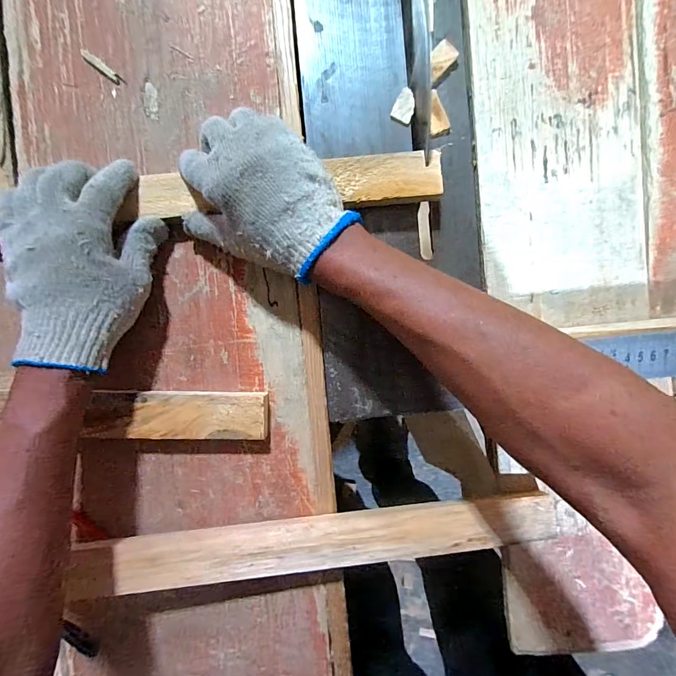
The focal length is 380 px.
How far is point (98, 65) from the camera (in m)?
0.339
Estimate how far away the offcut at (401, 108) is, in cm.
34.2
